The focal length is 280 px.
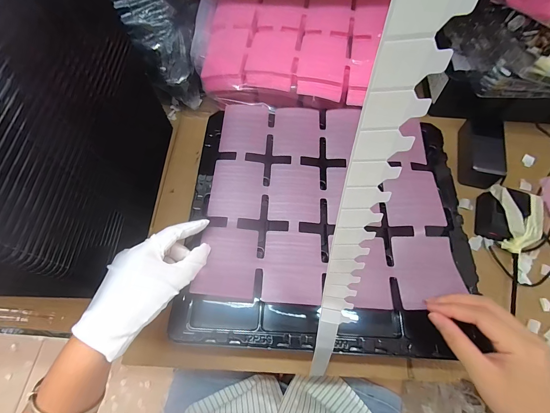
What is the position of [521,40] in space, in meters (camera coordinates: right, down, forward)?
(0.377, -0.254, 0.424)

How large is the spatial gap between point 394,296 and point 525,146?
426mm

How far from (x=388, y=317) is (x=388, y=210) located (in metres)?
0.140

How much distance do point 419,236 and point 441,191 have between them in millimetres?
94

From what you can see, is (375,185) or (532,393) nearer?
(375,185)

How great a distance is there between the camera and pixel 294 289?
0.338 metres

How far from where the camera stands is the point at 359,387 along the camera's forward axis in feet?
1.492

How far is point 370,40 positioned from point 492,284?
423mm

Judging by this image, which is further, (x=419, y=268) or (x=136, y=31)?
(x=136, y=31)

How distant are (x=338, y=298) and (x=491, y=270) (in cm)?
31.3

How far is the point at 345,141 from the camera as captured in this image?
0.426 metres

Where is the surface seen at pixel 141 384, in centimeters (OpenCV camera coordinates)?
(-48.4, 64.4, 100.0)

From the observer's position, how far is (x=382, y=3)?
18.31 inches

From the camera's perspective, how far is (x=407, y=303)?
1.059 ft

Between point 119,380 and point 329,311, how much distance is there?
1068 mm

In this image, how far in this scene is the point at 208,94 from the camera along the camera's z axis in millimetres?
490

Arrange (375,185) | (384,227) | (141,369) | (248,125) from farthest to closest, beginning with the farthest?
1. (141,369)
2. (248,125)
3. (384,227)
4. (375,185)

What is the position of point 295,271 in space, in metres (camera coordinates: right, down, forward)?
(0.026, 0.081, 0.346)

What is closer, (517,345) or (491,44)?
(517,345)

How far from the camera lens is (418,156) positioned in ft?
1.362

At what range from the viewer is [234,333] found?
31.5cm

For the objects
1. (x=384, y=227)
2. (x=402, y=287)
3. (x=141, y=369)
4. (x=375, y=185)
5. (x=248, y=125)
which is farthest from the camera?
(x=141, y=369)

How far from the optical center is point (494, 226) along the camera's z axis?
430 mm
